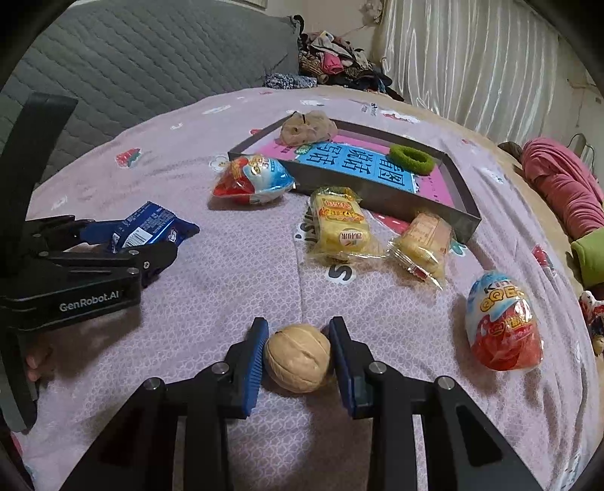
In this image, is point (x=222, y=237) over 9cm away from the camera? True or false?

true

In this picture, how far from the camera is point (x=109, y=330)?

Looks like 11.3cm.

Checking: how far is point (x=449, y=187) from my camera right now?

28.8cm from the camera.

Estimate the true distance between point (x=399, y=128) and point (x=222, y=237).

53.0cm or so.

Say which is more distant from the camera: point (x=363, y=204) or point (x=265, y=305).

Point (x=363, y=204).

